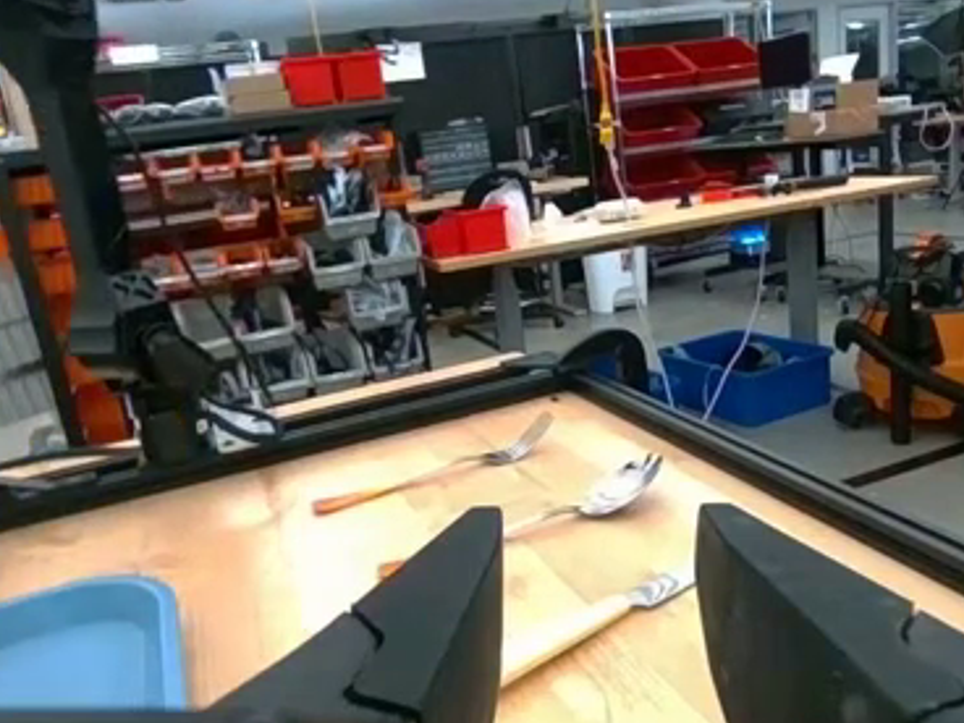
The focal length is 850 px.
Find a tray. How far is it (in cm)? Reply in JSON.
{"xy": [72, 648], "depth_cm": 48.7}
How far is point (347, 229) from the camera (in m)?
2.197
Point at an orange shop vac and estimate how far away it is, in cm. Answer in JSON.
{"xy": [939, 326], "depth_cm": 240.2}
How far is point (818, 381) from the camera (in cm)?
293.2
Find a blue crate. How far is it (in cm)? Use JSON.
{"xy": [776, 391], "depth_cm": 289.8}
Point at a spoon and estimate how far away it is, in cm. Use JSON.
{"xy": [496, 457], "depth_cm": 68.5}
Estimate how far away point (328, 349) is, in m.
2.376
